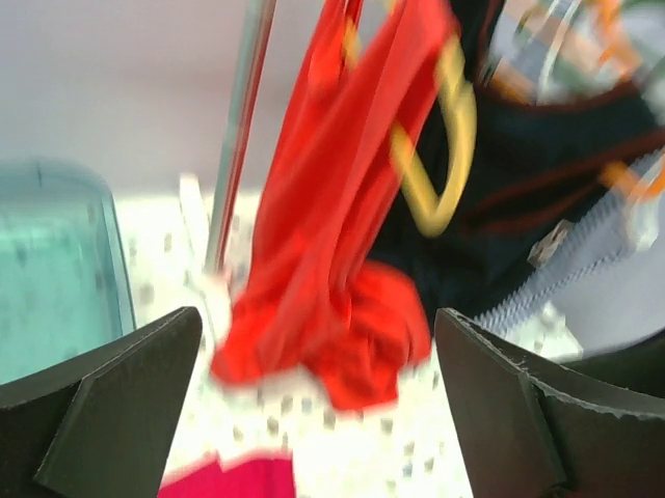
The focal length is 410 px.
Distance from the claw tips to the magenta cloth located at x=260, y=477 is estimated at 13.9 in.
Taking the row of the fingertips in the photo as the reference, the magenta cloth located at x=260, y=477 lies below it.
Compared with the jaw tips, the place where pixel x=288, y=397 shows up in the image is lower.
